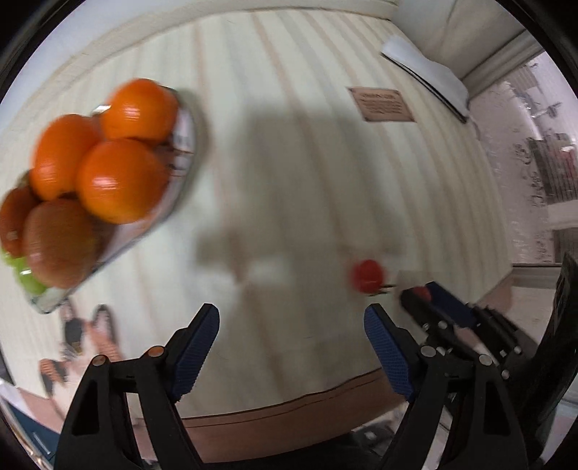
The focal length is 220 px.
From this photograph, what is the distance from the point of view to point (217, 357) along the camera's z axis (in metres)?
0.158

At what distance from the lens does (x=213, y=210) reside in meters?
0.164

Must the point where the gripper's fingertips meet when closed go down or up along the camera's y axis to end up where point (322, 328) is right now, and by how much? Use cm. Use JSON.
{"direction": "down", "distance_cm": 3.3}

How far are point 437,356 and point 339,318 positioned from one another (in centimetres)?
10.9

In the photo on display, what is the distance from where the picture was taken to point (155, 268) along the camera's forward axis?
15.6 centimetres

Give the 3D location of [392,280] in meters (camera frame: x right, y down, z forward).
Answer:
(0.090, 0.031, 0.180)

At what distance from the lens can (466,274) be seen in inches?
7.66

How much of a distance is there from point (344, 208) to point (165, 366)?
16.3 cm

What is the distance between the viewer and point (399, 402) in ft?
0.578

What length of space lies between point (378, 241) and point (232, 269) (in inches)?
4.81

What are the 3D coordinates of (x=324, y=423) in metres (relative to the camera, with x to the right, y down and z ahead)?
(0.034, 0.177, 0.165)

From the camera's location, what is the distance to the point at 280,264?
0.552ft

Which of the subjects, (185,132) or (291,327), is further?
(291,327)

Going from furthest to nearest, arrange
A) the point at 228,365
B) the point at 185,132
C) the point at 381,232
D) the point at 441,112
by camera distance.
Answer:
the point at 441,112, the point at 381,232, the point at 228,365, the point at 185,132

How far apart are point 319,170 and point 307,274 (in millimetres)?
85

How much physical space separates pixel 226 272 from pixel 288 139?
12.0cm

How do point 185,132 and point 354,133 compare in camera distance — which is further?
point 354,133

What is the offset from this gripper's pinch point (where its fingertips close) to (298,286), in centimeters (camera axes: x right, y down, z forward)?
(0.6, -0.3, 3.9)

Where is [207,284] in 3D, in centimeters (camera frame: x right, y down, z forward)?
(-6.4, 3.0, 16.1)

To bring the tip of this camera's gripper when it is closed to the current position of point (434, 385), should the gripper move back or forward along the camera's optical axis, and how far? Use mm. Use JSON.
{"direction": "back", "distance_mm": 80}

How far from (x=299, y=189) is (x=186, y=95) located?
0.489ft

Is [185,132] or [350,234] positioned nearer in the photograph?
[185,132]

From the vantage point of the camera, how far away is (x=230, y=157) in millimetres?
167

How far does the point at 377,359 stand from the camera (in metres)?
0.175

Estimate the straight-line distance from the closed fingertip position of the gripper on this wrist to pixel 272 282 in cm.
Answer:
3.9

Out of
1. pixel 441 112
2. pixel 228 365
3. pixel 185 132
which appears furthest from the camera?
pixel 441 112

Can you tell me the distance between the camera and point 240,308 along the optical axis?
16.3 centimetres
